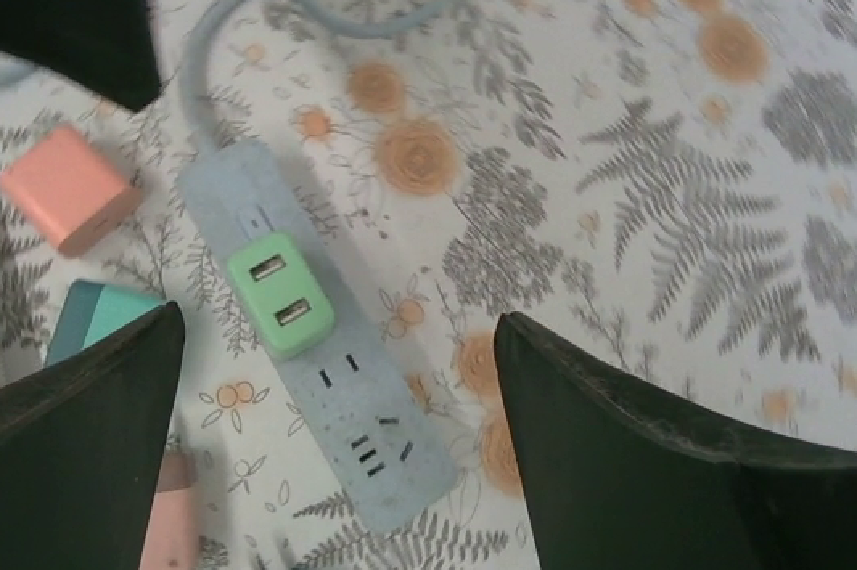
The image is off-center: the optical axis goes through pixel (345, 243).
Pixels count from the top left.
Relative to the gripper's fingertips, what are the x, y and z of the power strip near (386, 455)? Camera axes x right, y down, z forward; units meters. 0.018, 0.067, 0.106
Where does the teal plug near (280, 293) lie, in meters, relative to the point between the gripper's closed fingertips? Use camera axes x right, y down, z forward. -0.021, -0.002, 0.072
